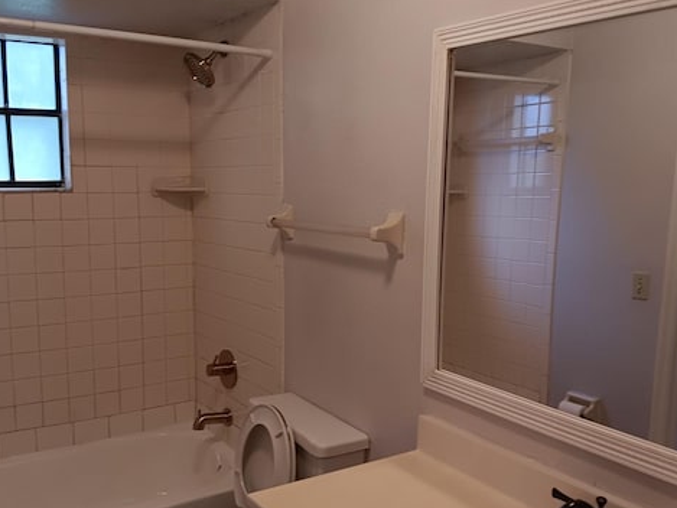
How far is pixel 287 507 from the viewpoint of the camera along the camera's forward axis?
158 cm

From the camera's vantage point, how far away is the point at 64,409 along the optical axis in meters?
3.12

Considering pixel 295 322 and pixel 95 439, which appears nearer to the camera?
pixel 295 322

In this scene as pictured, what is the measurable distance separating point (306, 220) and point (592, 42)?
1.22 m

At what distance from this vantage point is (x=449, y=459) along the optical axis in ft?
5.96

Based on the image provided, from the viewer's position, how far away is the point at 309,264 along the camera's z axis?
8.12ft

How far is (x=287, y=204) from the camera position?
8.51ft

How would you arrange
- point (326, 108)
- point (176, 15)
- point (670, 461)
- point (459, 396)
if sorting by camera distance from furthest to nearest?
point (176, 15) → point (326, 108) → point (459, 396) → point (670, 461)

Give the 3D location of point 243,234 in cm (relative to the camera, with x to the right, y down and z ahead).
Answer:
(-40, -8, 290)

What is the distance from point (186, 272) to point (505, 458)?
210 cm

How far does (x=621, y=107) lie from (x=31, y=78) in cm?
257

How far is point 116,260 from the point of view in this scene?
3.19 m

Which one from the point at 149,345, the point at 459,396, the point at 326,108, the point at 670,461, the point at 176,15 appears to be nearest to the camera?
the point at 670,461

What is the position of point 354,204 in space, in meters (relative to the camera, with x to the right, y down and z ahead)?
(0.05, -0.16, 2.21)

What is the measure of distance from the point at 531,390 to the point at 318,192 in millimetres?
1067

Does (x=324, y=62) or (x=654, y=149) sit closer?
(x=654, y=149)

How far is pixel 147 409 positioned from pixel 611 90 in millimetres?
2618

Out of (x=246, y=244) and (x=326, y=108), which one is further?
(x=246, y=244)

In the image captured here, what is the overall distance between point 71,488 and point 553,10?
8.89ft

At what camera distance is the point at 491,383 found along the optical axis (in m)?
1.74

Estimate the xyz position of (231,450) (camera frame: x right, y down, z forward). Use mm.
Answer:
(-472, 870, 3005)

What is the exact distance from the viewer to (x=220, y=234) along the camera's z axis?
3097 mm

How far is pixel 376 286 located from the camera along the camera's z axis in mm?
2116
